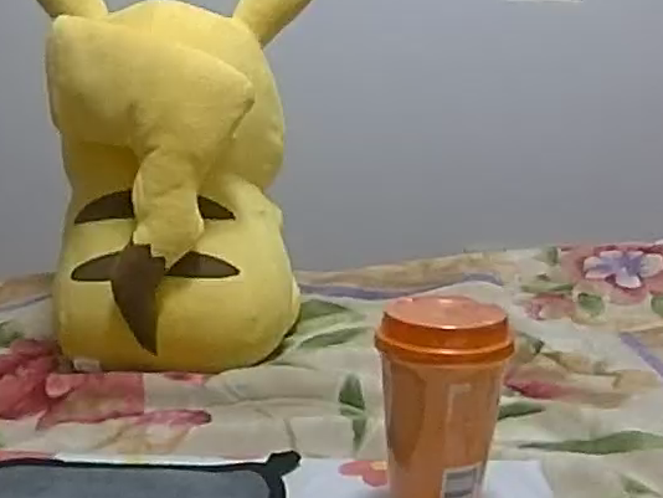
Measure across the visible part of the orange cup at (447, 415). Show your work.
Real span ≈ 6.5 cm
Edges: (385, 421), (497, 412)
Apparent span = √((497 − 385)² + (421 − 412)²) = 112 px
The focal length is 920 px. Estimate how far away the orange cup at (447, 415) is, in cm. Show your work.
Depth = focal length × real span / apparent span = 920 × 6.5 / 112 = 53.4 cm
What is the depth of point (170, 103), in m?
0.79
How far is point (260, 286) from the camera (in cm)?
87.7
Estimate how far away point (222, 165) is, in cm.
89.0
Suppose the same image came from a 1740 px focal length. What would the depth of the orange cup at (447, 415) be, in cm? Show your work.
Depth = focal length × real span / apparent span = 1740 × 6.5 / 112 = 101.0 cm
